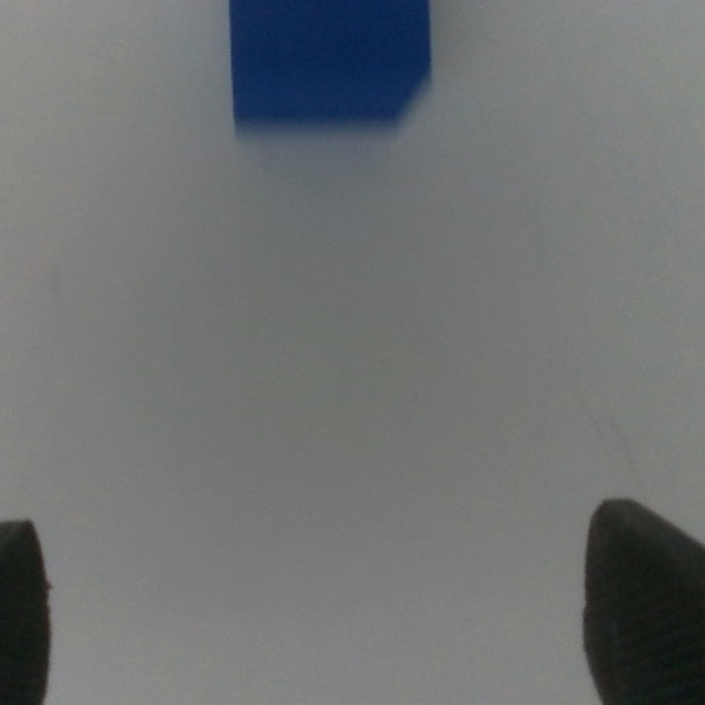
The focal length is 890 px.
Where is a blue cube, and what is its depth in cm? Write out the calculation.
Position in the image: (328, 55)
Opposite edges: (232, 62), (429, 62)
Apparent span = 429 - 232 = 197 px
Real span: about 4.7 cm
Distance from the camera = focal length * real span / apparent span = 890 * 4.7 / 197 = 21.2 cm
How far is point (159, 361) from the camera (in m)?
0.260
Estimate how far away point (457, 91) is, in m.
0.265
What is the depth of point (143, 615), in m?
0.261
